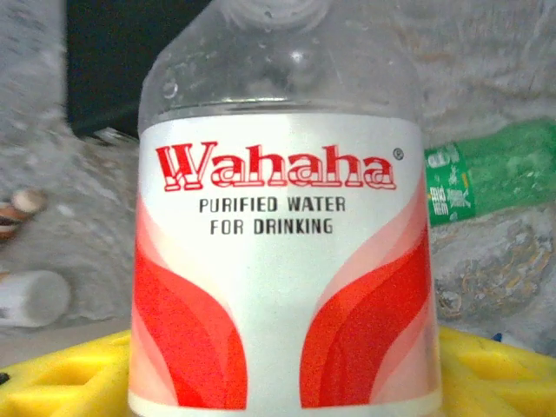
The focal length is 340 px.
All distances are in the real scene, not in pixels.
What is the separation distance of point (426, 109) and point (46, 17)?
534 millimetres

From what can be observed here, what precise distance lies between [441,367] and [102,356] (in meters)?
0.069

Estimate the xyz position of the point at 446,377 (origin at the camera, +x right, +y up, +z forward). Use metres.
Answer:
(0.032, -0.032, 0.063)

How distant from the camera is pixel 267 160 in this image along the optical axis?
0.060m

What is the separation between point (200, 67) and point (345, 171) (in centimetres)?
3.8

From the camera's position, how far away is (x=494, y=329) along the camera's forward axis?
26.8cm

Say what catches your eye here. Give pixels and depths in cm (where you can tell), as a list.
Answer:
- green bottle (486, 178): 23.2 cm
- clear Wahaha water bottle (282, 261)

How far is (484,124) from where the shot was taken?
28.5 cm

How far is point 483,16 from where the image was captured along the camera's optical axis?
293 millimetres

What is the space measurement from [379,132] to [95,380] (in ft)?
0.231

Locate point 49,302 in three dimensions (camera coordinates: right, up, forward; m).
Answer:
(-0.281, -0.115, 0.412)

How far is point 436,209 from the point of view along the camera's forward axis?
0.243m

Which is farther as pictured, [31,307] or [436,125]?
[31,307]

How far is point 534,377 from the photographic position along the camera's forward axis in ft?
0.201

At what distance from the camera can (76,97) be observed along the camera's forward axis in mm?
382

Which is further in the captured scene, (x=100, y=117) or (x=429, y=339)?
(x=100, y=117)

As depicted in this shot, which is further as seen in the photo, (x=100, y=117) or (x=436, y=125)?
(x=100, y=117)

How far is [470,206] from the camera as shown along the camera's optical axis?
23.8 cm
